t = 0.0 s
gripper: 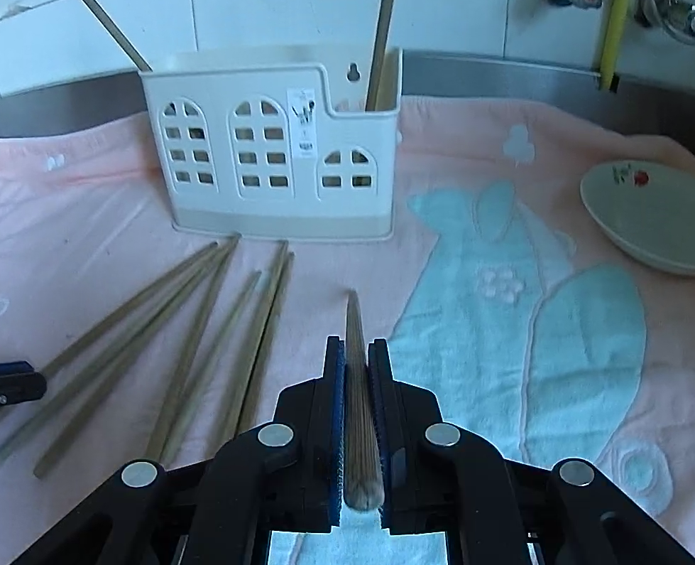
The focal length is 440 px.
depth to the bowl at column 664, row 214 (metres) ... 0.346
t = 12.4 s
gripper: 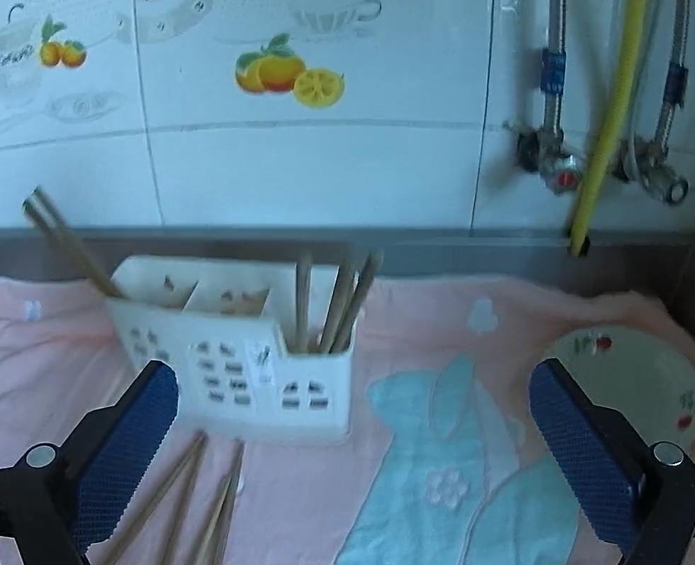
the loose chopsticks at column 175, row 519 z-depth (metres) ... 0.292
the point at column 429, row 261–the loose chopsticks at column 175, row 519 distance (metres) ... 0.334
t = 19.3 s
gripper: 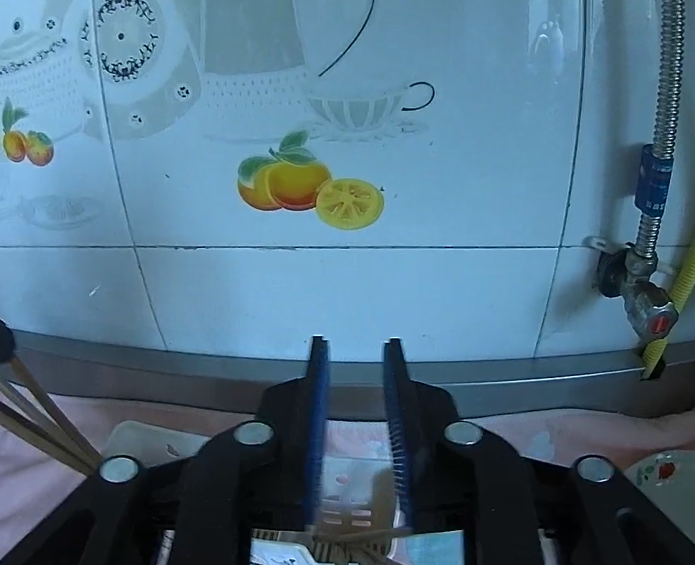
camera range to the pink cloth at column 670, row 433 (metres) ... 0.324
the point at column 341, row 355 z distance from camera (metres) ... 0.364
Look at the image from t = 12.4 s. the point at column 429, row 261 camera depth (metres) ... 0.433
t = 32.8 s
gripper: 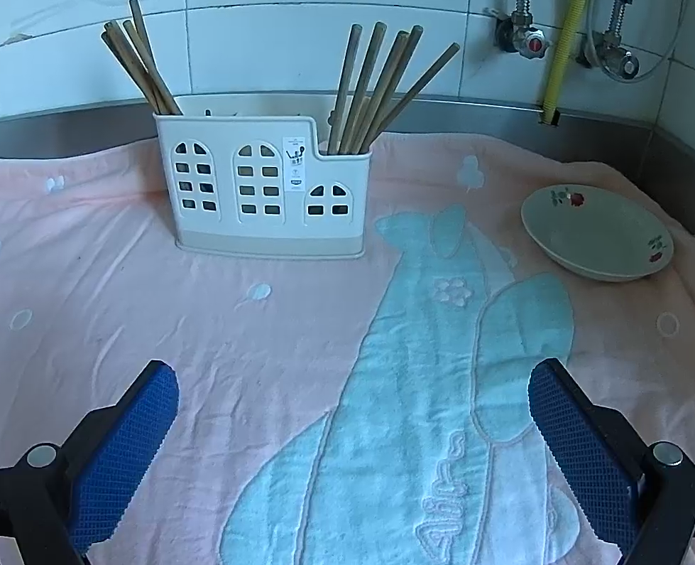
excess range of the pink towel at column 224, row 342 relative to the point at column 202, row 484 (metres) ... 0.092
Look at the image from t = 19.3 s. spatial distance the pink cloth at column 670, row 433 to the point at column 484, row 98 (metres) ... 0.361
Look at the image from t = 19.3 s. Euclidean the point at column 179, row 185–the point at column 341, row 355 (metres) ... 0.188
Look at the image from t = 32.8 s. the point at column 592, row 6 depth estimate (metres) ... 0.381
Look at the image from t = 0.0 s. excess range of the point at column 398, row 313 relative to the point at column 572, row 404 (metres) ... 0.065
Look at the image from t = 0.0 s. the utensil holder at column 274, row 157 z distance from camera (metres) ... 0.301
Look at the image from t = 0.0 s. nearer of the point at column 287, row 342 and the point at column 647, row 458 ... point at column 647, row 458
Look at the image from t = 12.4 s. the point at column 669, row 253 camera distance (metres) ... 0.423
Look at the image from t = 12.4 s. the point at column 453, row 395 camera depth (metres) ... 0.408
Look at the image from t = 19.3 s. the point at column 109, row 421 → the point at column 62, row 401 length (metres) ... 0.078
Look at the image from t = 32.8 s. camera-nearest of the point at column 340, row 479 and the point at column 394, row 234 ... point at column 340, row 479
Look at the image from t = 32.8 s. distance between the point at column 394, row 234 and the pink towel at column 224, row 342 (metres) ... 0.217
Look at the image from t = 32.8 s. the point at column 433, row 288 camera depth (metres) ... 0.393
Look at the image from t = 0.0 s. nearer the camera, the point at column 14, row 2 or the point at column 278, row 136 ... point at column 278, row 136
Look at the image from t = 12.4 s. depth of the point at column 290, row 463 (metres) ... 0.345
